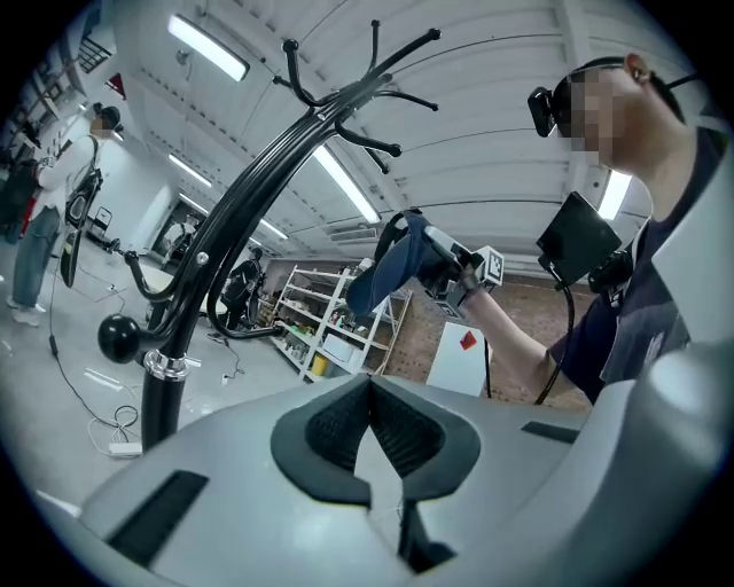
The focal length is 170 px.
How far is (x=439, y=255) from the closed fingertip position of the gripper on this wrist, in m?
0.275

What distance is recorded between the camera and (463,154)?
50.35 inches

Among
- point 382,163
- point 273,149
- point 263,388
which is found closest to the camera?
point 273,149

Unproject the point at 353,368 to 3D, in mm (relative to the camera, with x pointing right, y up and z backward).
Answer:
(-180, -1041, -2183)

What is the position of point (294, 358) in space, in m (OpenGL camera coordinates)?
(-1.315, -1.222, -2.864)

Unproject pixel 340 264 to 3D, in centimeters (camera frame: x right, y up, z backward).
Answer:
(-64.5, 62.2, -403.1)

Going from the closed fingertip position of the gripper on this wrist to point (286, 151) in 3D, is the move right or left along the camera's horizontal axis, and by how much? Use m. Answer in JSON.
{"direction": "left", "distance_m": 0.110}

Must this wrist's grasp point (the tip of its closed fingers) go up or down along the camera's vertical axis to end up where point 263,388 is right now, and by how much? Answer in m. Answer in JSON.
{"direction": "down", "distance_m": 1.110}

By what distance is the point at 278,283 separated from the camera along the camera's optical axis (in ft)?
15.540

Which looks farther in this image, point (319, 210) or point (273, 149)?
point (319, 210)

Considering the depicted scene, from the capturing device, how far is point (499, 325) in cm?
29.4

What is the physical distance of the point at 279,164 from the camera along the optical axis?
0.562ft

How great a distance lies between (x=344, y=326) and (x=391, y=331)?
754mm

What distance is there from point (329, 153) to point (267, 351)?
3327 millimetres

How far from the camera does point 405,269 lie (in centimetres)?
28.4

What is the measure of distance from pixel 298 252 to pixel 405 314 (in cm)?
378.1

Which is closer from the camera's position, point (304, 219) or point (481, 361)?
point (481, 361)

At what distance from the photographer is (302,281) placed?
14.158ft

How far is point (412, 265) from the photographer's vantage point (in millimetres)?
290

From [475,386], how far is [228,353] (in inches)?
120.70

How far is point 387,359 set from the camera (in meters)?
2.497

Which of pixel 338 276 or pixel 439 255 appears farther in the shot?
pixel 338 276

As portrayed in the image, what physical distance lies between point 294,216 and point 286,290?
176.9cm

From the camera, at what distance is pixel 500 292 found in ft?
6.691

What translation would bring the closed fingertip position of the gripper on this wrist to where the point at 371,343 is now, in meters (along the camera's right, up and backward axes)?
(0.038, -0.620, -2.032)

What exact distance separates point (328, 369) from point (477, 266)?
2.903 meters

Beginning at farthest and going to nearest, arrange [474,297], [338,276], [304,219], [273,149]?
[304,219] > [338,276] > [474,297] > [273,149]
